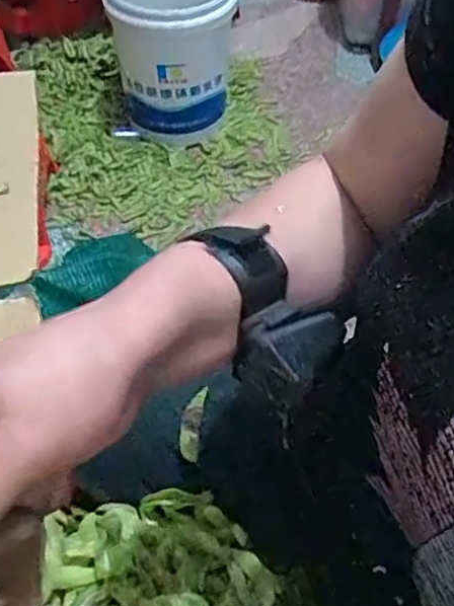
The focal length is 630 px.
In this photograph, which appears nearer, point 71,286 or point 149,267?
point 149,267

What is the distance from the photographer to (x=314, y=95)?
1754mm

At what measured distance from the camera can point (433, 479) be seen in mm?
259

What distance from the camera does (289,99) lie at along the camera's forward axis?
1.735 meters

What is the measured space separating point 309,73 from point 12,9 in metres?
0.824

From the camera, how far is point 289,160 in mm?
1566

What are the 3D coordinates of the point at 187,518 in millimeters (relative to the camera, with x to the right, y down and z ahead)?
(-30, 165, 479)

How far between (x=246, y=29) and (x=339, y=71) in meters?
0.316

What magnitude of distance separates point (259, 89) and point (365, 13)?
396 millimetres

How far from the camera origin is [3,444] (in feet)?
0.706

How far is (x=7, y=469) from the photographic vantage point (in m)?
0.214

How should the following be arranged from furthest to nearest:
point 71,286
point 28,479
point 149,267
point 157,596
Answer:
point 71,286 → point 157,596 → point 149,267 → point 28,479

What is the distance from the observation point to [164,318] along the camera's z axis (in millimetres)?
260

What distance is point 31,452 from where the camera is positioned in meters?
0.218

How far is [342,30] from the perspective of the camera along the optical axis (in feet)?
6.166

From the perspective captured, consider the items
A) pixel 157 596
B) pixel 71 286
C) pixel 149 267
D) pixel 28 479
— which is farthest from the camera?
pixel 71 286

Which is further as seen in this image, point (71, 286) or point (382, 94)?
point (71, 286)

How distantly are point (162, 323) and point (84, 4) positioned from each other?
1.806m

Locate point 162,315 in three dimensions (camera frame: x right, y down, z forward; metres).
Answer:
(-0.027, 0.006, 0.261)

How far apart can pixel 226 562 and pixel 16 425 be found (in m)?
0.290

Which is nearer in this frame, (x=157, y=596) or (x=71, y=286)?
(x=157, y=596)

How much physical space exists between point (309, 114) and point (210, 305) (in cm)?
150.0

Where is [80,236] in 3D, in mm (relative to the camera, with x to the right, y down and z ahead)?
(-326, -146, 1394)
